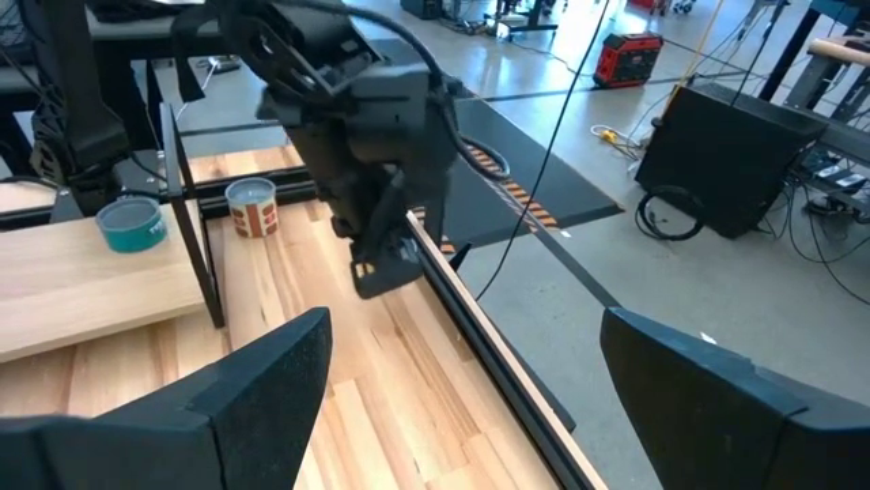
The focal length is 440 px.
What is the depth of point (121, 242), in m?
0.50
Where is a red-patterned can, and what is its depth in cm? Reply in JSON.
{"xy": [249, 191], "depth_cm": 60.8}
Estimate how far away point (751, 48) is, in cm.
325.5
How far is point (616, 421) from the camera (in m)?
1.37
